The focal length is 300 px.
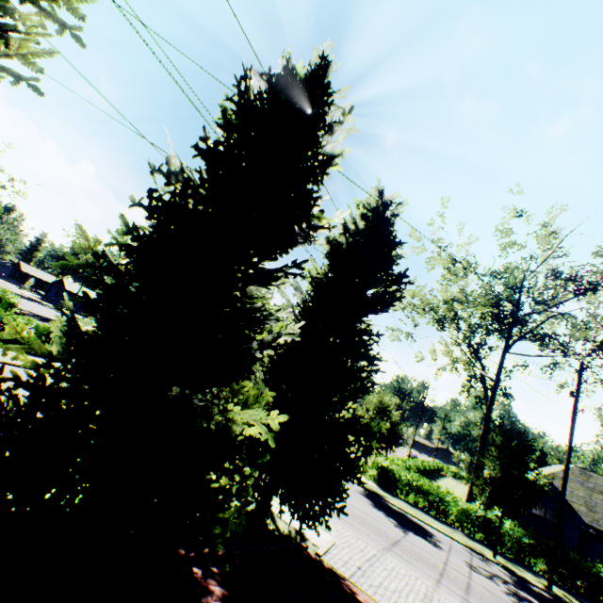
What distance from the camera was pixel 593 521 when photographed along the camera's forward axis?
78.2ft

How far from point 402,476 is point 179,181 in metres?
24.5

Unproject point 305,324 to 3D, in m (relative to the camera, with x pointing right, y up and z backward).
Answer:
(0.14, -0.78, -10.14)

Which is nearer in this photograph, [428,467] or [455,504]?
[455,504]

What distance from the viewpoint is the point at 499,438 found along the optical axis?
1834 centimetres

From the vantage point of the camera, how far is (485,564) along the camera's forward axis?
49.0 feet

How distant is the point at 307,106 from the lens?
244 inches

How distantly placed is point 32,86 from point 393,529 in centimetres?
1854

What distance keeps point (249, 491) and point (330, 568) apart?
6441 millimetres

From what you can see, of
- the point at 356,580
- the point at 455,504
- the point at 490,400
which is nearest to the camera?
the point at 356,580

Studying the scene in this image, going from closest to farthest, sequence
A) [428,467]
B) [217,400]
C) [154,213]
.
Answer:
[154,213], [217,400], [428,467]

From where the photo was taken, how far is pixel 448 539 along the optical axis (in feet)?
54.6

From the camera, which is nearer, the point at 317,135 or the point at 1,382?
the point at 1,382

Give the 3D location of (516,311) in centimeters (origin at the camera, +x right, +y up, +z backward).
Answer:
(1602, -74, -2244)

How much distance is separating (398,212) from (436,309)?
1758 centimetres

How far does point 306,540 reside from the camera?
941 centimetres

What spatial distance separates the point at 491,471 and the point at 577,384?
284 inches

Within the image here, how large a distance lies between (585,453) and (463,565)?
85412mm

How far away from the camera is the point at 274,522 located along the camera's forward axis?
9758 mm

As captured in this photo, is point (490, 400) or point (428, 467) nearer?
point (490, 400)

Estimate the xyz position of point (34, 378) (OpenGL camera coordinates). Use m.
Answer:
(-4.37, -1.26, -4.93)

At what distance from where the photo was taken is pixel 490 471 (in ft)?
56.6

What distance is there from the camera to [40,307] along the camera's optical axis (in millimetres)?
50125
